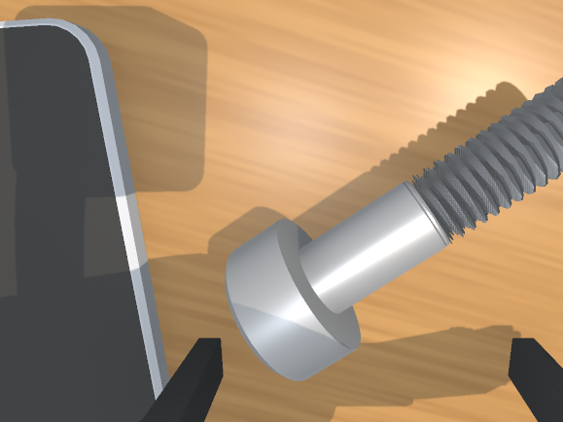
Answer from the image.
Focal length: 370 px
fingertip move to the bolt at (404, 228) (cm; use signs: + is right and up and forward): [+1, +5, -2]
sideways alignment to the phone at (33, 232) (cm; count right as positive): -9
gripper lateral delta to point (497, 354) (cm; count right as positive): +4
